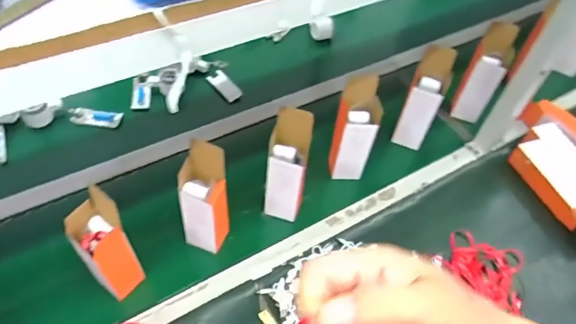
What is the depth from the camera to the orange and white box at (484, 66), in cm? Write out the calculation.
Edges: (510, 22), (461, 120)
True size parallel to the image plane: about 26.5 cm
Apparent size = sqrt((510 - 461)^2 + (120 - 22)^2) = 110 px
Focal length: about 430 px
Distance from the camera = focal length * true size / apparent size = 430 * 26.5 / 110 = 103.6 cm
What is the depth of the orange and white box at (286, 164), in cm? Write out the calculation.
Edges: (295, 108), (277, 218)
True size parallel to the image plane: about 20.9 cm
Apparent size = sqrt((295 - 277)^2 + (218 - 108)^2) = 111 px
Distance from the camera = focal length * true size / apparent size = 430 * 20.9 / 111 = 81.0 cm
